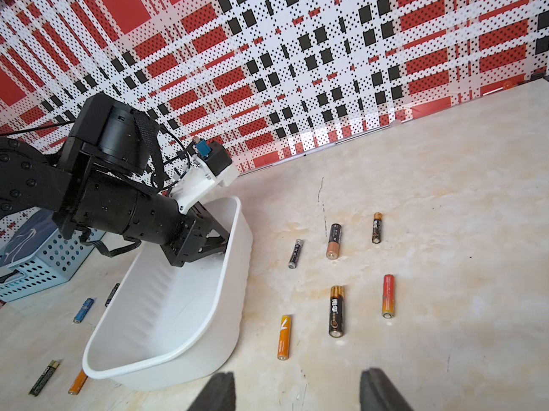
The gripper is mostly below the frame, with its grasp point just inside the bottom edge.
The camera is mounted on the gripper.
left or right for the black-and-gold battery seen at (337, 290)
right
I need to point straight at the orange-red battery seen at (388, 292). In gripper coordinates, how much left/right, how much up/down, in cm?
right: 9.1; down: 8.6
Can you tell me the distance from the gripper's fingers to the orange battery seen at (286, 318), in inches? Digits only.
8.3
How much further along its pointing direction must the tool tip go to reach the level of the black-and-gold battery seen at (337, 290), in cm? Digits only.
18.0
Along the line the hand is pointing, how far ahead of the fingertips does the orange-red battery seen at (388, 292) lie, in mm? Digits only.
162
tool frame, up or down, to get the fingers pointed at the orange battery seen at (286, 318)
down
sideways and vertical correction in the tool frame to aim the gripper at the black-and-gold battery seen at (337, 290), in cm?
right: 4.5; down: 9.8
